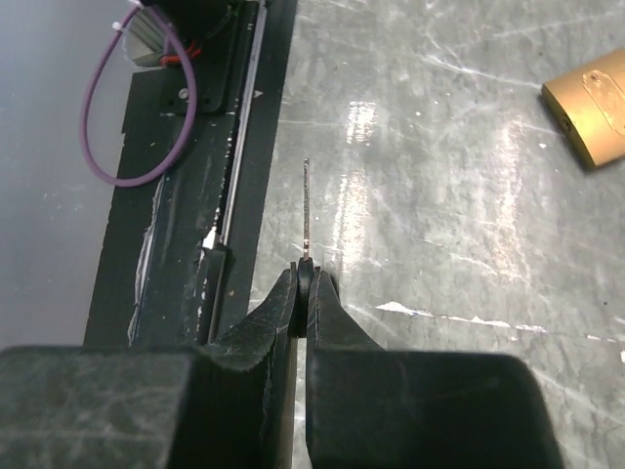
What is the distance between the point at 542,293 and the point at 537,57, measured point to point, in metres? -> The segment joining the point at 542,293 and the point at 537,57 has a length of 0.169 metres.
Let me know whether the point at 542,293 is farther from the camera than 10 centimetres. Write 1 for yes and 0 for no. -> 1
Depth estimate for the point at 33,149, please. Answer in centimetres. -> The camera sees the point at 33,149 at a depth of 41.3 centimetres.
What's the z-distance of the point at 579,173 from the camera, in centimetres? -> The camera is separated from the point at 579,173 by 25.3 centimetres.
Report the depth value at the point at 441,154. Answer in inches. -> The camera sees the point at 441,154 at a depth of 11.2 inches.
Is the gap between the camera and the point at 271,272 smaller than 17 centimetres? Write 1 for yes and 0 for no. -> 0
